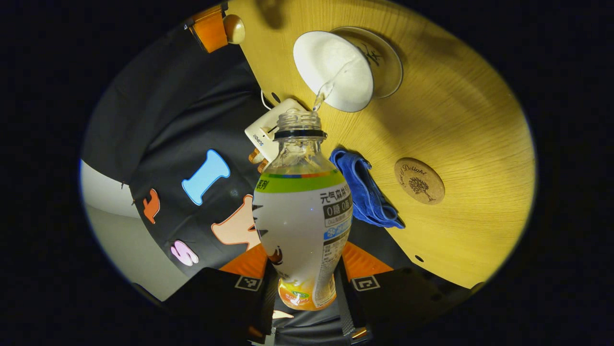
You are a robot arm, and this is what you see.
Is the surface at column 344, row 123 less than 54 cm from the camera?
yep
Find the distance between the surface at column 273, row 269 and the camera. Answer in a sentence.
Along the camera's viewing axis, the surface at column 273, row 269 is 9.0 cm out.
Along the viewing direction, how far away is the surface at column 365, row 124? Answer in a sentence.
The surface at column 365, row 124 sits 22.7 cm from the camera.
Looking at this photo, what's the depth of the surface at column 199, row 187? Answer in a sentence.
The estimated depth of the surface at column 199, row 187 from the camera is 60.7 cm.
If you stretched a string from the surface at column 344, row 123 straight to the surface at column 365, row 124, how long would it be? Answer in a sentence.
The vector from the surface at column 344, row 123 to the surface at column 365, row 124 has a length of 5.7 cm.
what depth is the surface at column 306, row 264 at
Answer in a sentence.
Relative to the camera, the surface at column 306, row 264 sits at a depth of 7.9 cm.
How far is the surface at column 405, row 271 from where the picture was taken? Answer in a sentence.
From the lens, the surface at column 405, row 271 is about 6.2 cm away.
